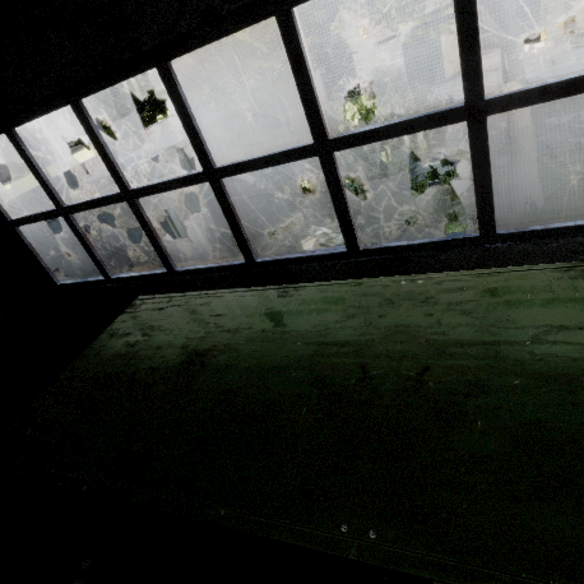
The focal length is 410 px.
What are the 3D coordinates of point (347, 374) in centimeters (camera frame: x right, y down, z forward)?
(34, 51, 253)

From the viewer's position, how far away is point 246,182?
1403 centimetres

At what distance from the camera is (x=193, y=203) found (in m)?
11.5

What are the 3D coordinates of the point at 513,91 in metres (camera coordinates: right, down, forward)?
(1.67, -1.52, 3.05)

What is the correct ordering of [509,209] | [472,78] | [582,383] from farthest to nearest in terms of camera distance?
1. [509,209]
2. [472,78]
3. [582,383]

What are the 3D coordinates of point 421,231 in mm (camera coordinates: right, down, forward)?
(3099, -1447, 9738)

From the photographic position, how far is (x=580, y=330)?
86.8 inches

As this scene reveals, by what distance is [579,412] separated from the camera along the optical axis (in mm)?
1852

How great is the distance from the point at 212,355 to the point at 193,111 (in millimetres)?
2515

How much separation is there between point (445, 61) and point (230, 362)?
22476 mm

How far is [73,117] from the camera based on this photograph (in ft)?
50.9

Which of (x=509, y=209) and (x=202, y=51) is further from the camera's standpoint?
(x=202, y=51)

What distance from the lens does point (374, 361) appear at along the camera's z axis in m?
2.54

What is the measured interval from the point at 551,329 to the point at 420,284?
0.93 metres

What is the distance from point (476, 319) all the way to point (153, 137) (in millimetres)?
15600

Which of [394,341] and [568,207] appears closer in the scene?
[394,341]

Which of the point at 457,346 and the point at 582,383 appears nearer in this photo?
the point at 582,383

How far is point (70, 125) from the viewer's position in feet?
56.2

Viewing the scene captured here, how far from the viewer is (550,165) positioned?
9.73m

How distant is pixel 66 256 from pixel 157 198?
387 centimetres

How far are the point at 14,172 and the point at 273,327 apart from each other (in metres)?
78.4

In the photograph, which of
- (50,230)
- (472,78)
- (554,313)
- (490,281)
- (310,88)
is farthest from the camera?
(50,230)

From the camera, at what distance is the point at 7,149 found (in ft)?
213
